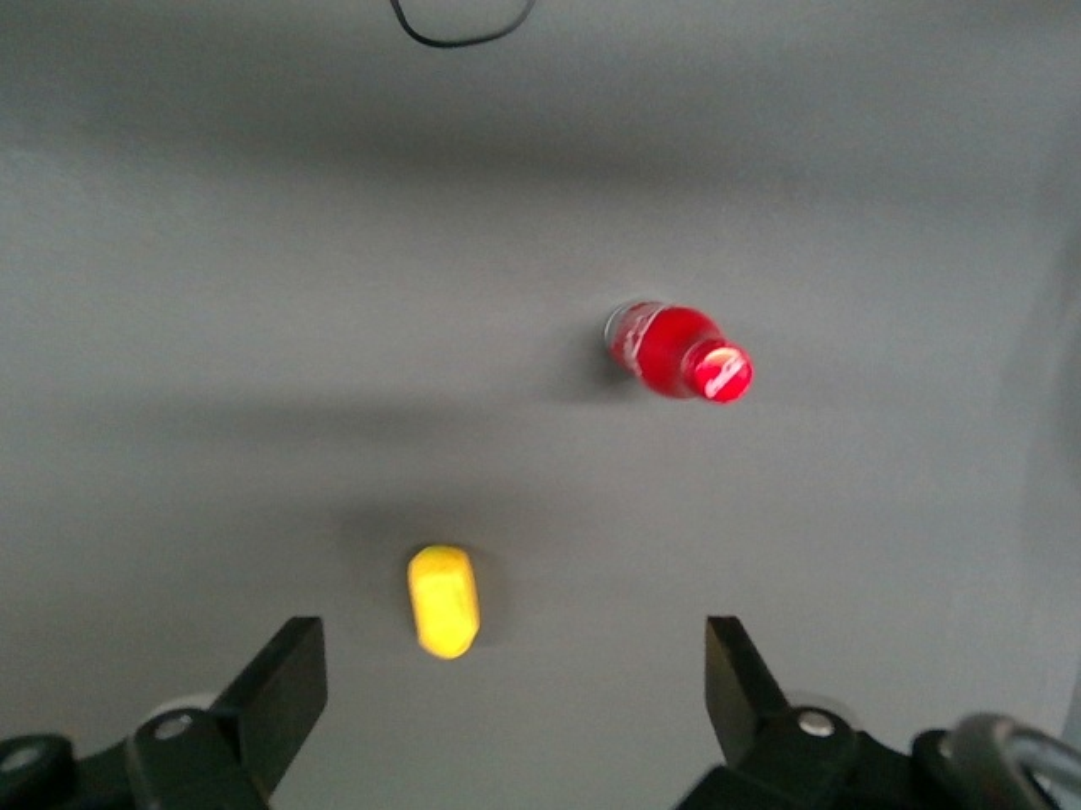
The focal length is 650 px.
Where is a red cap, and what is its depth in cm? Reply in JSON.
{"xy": [718, 372], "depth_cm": 28.2}
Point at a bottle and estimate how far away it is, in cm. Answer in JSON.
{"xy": [673, 346], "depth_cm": 31.7}
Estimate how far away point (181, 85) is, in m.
0.41
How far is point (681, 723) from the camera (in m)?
0.52
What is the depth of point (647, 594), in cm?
49.9
